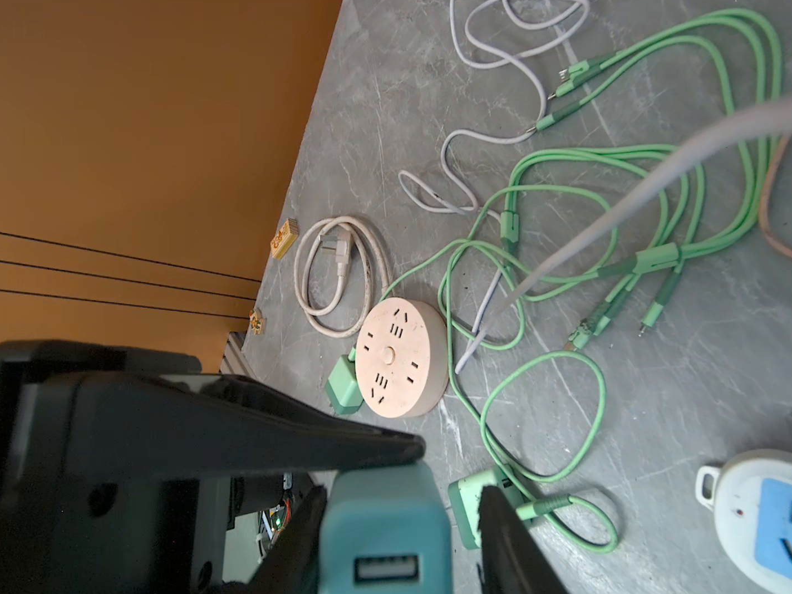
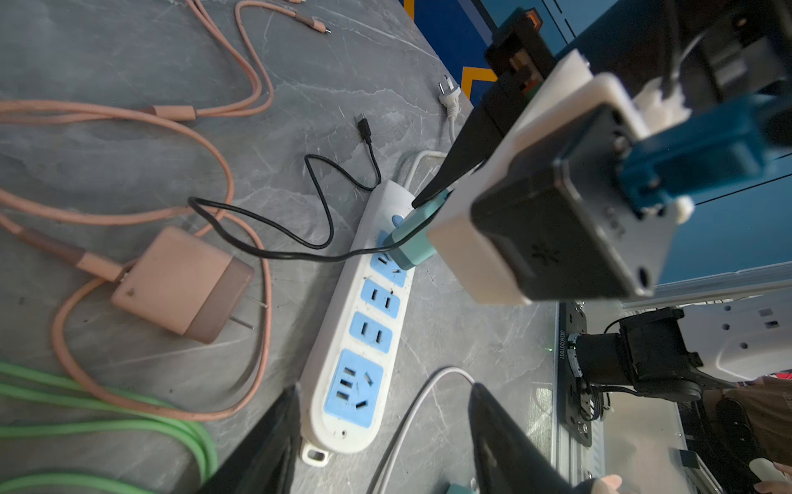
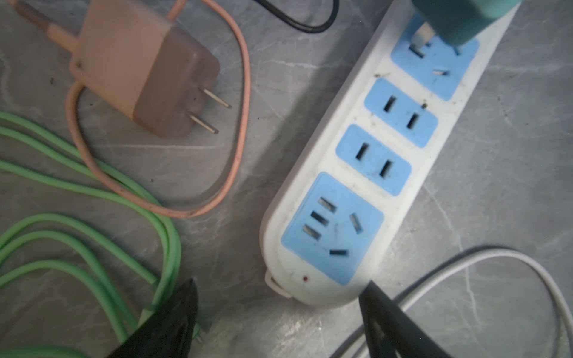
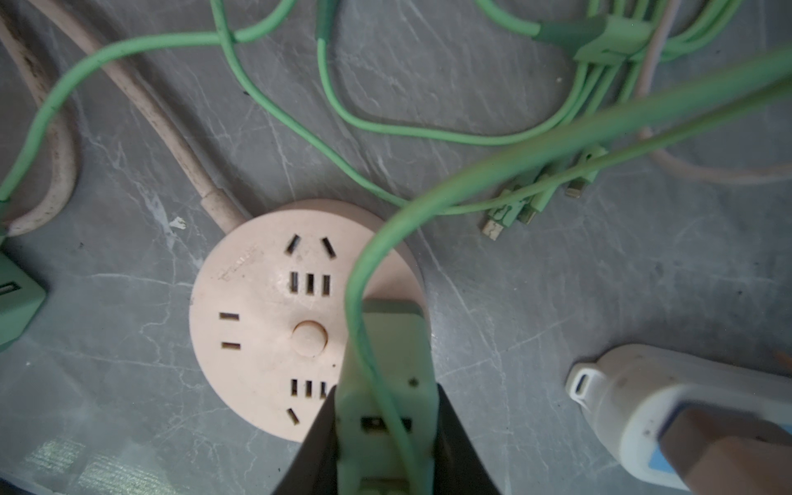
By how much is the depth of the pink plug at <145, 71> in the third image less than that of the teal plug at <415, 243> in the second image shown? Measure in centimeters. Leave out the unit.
9.7

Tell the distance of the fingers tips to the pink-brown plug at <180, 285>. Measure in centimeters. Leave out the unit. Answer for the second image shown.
10.9

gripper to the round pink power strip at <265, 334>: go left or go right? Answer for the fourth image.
left

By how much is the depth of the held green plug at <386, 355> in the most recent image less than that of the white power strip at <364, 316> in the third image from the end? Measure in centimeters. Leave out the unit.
11.3

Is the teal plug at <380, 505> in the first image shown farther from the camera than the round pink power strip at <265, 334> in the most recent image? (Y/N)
N

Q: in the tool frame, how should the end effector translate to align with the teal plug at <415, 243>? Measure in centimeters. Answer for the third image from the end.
right 1.7 / up 0.7

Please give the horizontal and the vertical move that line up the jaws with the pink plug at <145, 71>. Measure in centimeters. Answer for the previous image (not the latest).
left 5.4 / up 8.7

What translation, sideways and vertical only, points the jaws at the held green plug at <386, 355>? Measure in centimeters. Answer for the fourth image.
left 0.1 / up 2.7

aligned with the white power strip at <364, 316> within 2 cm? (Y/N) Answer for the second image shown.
N

